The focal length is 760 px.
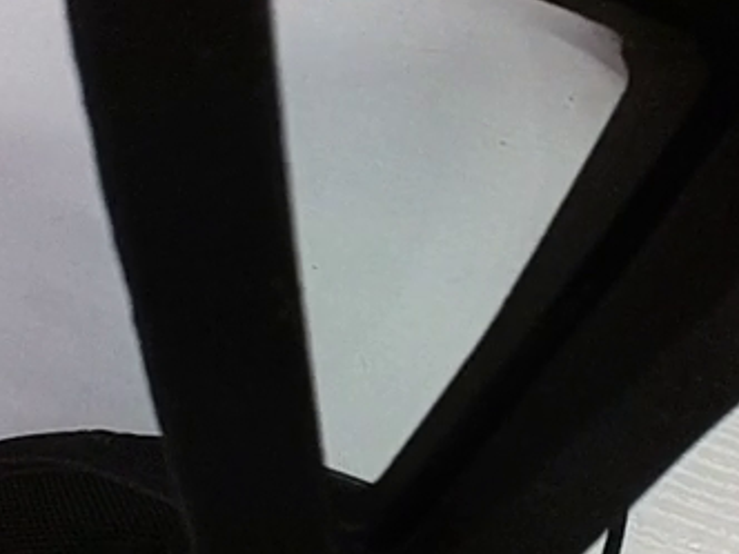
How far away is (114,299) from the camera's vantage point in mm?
267

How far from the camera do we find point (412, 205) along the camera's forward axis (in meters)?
0.287

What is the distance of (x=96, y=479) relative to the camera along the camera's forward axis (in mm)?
177

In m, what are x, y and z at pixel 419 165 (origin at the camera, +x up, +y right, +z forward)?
(0.044, 0.020, 0.296)

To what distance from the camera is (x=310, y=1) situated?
34.1 centimetres

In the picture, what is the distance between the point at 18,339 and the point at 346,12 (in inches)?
7.99

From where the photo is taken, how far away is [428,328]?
0.263m

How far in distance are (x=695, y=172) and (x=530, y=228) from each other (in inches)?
9.61

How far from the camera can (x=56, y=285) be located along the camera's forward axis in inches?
10.61

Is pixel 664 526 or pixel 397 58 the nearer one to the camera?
pixel 664 526

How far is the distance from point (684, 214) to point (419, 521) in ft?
0.098

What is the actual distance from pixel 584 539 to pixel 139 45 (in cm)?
4.5

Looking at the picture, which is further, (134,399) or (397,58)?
(397,58)

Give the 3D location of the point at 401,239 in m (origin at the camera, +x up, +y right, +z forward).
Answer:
(0.014, 0.012, 0.280)

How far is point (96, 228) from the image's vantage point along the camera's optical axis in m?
0.281

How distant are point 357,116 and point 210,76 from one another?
28.0cm

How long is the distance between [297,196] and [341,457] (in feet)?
0.337

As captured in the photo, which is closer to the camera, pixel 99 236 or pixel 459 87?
pixel 99 236

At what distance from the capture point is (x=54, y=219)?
11.15 inches

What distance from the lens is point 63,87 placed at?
1.036 ft

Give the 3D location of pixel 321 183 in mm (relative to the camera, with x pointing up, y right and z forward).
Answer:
(36, -19, 292)

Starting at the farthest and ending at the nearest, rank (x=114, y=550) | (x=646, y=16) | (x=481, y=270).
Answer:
(x=481, y=270) → (x=114, y=550) → (x=646, y=16)

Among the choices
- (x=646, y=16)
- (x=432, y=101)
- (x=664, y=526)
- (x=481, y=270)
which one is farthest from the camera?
(x=432, y=101)
